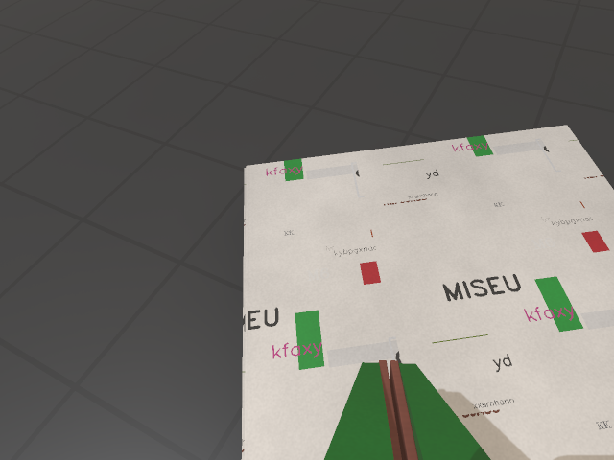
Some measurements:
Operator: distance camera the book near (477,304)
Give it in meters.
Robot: ~0.140 m
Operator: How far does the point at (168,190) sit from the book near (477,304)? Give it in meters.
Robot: ~0.155 m
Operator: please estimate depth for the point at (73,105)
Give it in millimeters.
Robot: ~279 mm
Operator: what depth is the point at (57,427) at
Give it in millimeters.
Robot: ~156 mm
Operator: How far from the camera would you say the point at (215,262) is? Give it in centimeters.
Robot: ~19.3 cm
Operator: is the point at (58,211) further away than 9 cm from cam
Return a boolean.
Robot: true
